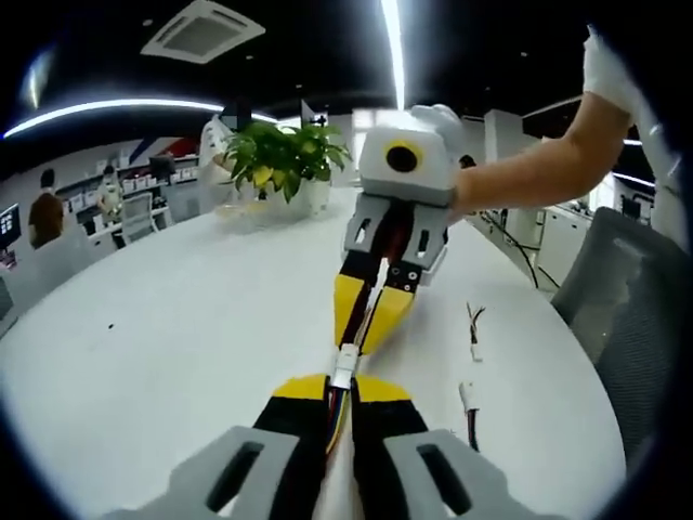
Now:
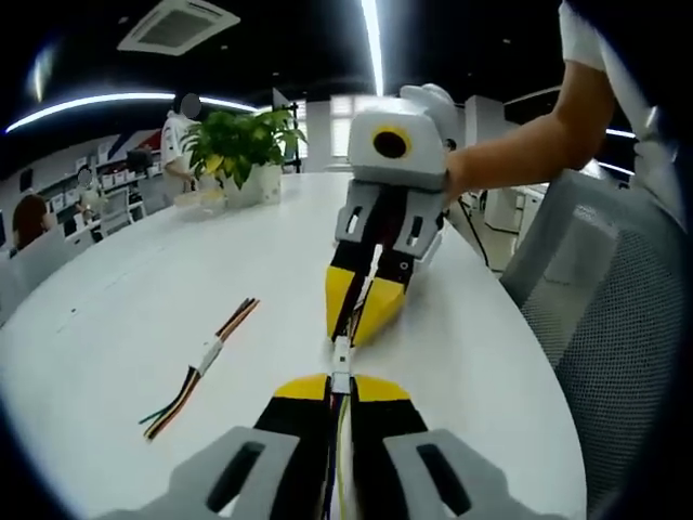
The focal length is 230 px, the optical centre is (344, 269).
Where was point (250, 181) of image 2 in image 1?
[299, 195]
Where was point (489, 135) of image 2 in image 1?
[509, 150]
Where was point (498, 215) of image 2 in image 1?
[519, 230]
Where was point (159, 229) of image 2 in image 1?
[194, 238]
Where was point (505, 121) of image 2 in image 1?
[523, 135]
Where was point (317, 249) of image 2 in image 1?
hidden
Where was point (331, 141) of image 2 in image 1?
[354, 155]
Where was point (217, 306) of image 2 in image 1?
[317, 333]
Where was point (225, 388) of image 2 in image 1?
hidden
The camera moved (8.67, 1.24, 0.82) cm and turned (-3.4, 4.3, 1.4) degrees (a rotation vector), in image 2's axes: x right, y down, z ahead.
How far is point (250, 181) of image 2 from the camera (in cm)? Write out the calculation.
Match in image 1: (299, 195)
Lens distortion: too large to triangulate
Depth by eye: about 57.7 cm
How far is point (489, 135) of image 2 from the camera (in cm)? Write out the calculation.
Match in image 1: (509, 150)
Lens distortion: too large to triangulate
Depth by eye: about 348.4 cm
